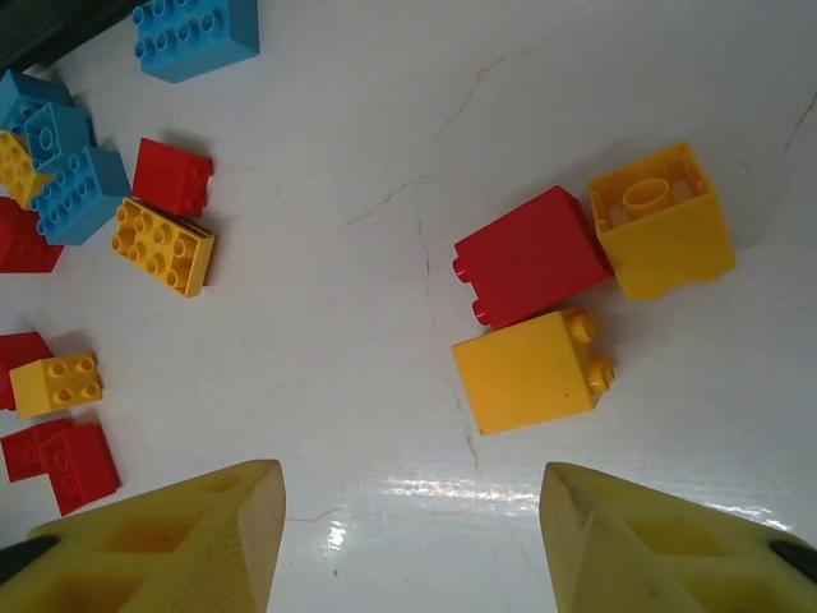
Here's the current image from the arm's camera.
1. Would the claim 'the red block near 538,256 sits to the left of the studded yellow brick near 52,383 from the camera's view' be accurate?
no
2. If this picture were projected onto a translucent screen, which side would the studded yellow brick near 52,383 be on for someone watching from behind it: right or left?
right
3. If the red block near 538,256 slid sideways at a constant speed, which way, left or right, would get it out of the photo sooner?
right
